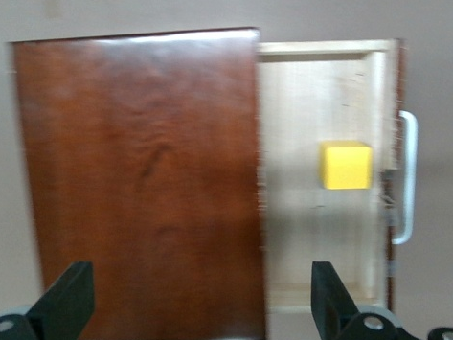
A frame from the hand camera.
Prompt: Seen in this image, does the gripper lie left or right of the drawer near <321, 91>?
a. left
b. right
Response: a.

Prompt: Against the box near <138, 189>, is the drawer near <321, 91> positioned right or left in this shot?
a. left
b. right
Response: b.

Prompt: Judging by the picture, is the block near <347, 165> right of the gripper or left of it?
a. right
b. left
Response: a.

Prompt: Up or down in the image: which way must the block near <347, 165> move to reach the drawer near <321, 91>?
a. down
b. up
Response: b.

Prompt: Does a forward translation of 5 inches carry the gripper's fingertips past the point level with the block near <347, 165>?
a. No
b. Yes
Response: a.

